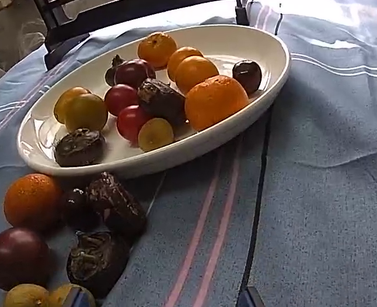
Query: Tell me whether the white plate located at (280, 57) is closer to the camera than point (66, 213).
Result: no
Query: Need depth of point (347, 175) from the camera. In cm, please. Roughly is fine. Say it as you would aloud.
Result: twenty centimetres
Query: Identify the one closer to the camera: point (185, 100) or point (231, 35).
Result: point (185, 100)
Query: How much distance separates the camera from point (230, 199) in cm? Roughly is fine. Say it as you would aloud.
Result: twenty-two centimetres
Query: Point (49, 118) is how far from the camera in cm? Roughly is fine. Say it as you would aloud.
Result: thirty-five centimetres
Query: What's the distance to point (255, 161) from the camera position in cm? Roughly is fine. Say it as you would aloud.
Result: twenty-four centimetres
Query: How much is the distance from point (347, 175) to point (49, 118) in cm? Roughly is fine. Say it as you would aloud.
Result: twenty-nine centimetres
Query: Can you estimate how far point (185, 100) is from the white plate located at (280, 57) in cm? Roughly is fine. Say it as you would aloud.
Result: ten centimetres
